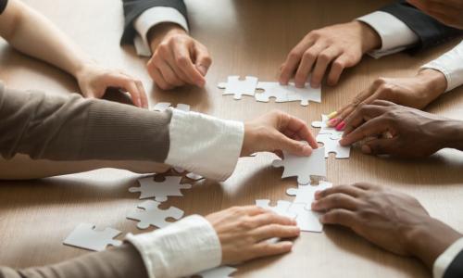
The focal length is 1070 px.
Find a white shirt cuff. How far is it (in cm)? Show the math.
Location: (205, 144)
Edge pixels: (168, 131), (239, 156)
Span in the image = √((239 − 168)² + (156 − 131)²) = 75 px
Actual span ≈ 10.5 cm
Distance = focal length × actual span / span in the image = 1070 × 10.5 / 75 = 149.8 cm
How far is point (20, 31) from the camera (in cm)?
178.2
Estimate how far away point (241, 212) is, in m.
1.427
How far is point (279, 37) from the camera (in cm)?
183.6
